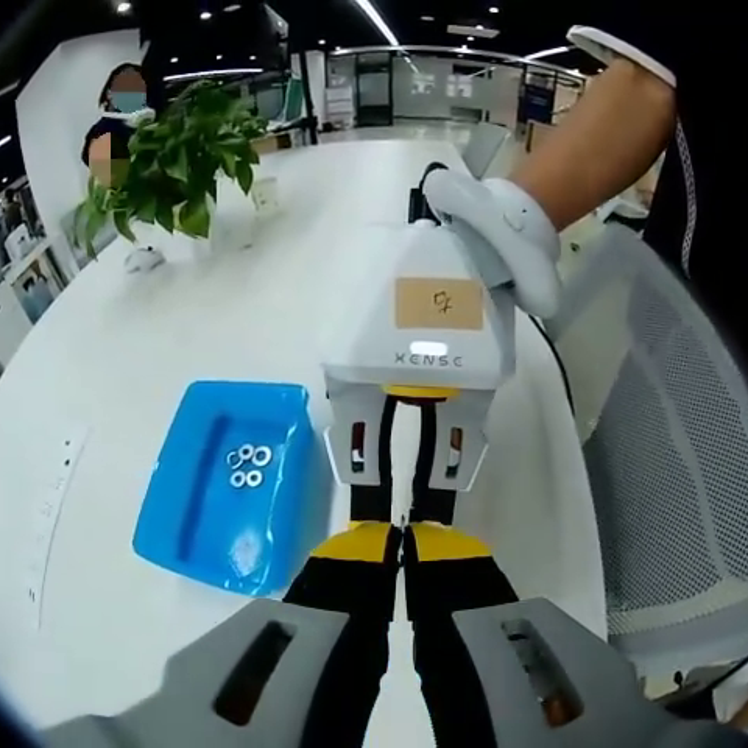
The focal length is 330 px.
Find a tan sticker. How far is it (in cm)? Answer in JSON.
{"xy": [427, 303], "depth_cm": 9.3}
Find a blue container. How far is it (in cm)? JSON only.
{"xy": [243, 541], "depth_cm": 22.1}
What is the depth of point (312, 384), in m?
0.33
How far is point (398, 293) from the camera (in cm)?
9.3
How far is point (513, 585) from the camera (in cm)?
20.3
